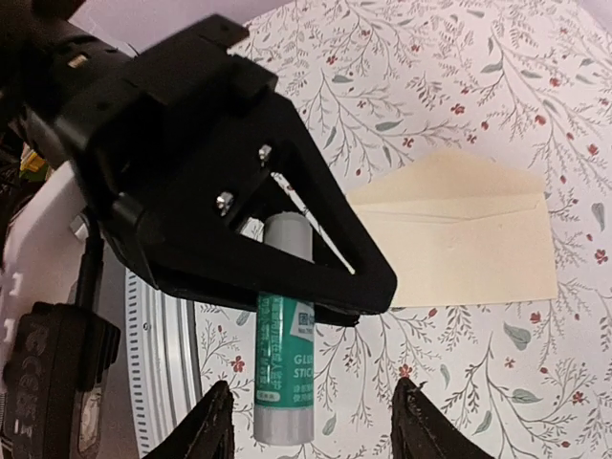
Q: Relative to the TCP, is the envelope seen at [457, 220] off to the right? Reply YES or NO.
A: YES
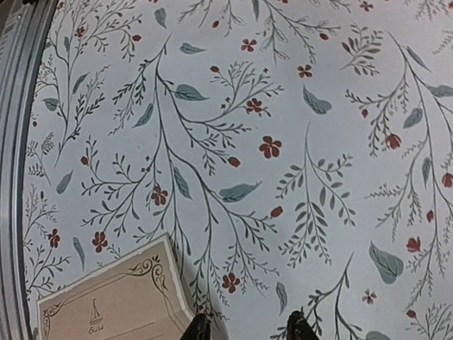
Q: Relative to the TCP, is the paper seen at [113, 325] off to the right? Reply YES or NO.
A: NO
